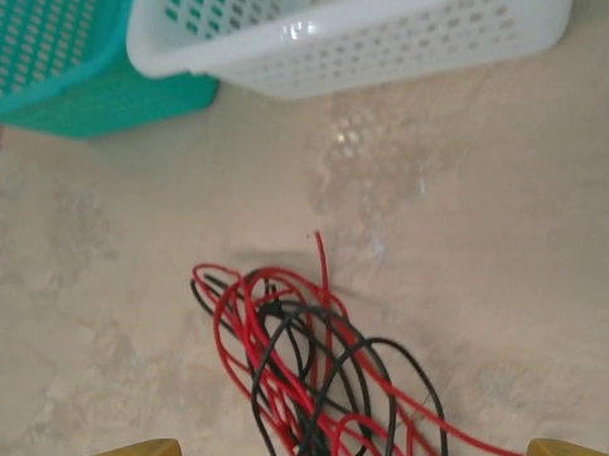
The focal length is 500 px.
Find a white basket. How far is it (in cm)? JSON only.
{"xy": [279, 40], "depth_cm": 22.7}
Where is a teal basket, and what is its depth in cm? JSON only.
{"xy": [40, 63], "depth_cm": 48.2}
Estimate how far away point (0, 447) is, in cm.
45.8
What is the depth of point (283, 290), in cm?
30.3
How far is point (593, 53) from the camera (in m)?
0.26
